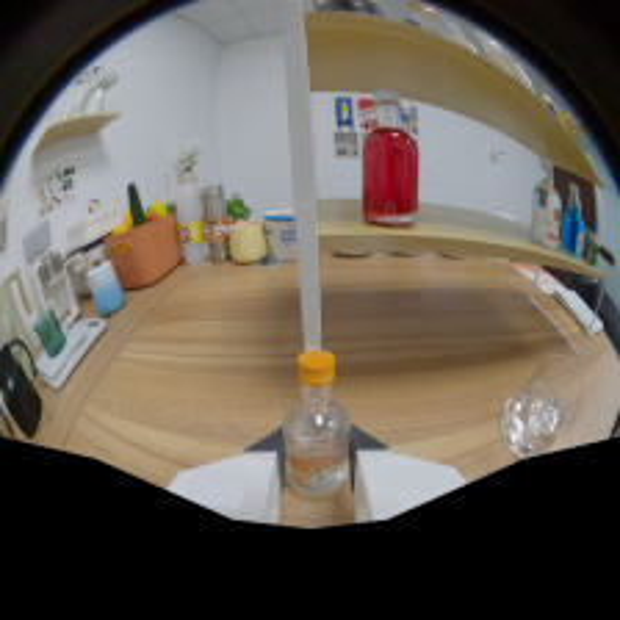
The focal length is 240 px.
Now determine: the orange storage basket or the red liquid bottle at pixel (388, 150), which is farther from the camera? orange storage basket
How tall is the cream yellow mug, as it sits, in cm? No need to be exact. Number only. 9
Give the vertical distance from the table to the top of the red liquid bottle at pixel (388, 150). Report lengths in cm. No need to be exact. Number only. 24
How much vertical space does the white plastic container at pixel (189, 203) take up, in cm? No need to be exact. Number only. 20
